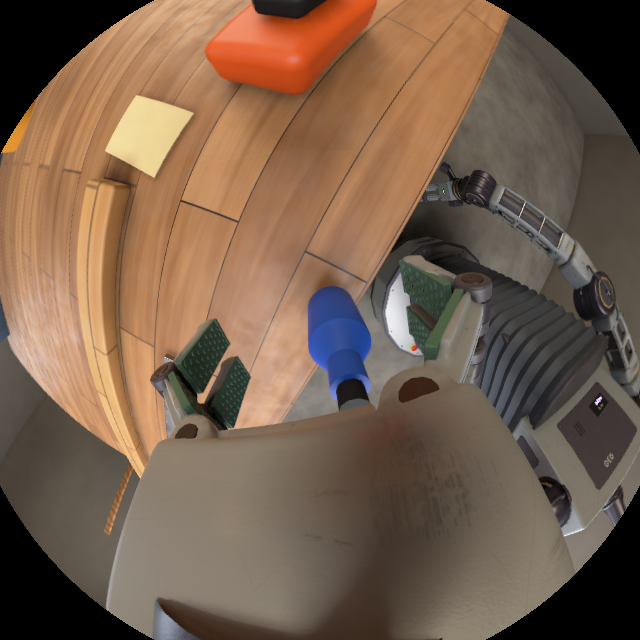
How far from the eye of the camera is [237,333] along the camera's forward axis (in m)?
0.27

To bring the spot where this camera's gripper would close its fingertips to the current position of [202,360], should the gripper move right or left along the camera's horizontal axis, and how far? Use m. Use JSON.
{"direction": "left", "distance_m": 0.058}

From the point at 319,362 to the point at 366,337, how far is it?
0.04m

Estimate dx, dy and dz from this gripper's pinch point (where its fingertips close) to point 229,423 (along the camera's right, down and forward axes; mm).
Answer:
(-47, 54, -25)

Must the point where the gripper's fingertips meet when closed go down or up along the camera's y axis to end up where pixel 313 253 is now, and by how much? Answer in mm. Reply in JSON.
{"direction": "up", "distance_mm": 75}

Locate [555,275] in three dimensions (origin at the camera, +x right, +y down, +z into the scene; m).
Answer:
(2.011, -0.380, 1.033)

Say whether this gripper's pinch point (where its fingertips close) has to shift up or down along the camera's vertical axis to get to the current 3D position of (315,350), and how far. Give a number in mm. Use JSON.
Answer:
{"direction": "down", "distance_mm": 21}

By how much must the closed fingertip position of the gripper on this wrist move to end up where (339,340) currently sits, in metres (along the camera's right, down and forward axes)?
(0.018, 0.012, 0.034)

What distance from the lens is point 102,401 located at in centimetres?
28.5

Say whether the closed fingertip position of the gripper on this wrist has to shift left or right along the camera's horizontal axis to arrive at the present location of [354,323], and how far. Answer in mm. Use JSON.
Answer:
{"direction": "right", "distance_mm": 31}

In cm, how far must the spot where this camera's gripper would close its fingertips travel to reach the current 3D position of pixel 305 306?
12.8

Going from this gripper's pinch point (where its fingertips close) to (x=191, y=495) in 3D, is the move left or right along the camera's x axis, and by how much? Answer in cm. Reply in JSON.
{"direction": "left", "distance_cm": 2.1}

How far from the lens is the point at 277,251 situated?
22.3 cm

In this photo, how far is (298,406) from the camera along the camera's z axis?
1.50 meters

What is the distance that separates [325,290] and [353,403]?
140 mm

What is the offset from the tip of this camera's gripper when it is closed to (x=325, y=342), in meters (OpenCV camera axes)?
(0.007, 0.014, 0.038)

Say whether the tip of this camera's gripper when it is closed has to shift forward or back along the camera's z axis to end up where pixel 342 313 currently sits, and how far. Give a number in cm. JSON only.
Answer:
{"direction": "forward", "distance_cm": 5.1}

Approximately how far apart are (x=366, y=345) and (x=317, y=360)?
0.138ft

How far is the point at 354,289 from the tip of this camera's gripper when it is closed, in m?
0.13

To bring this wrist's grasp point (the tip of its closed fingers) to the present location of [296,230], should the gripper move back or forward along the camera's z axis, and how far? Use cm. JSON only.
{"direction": "forward", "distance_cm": 8.5}
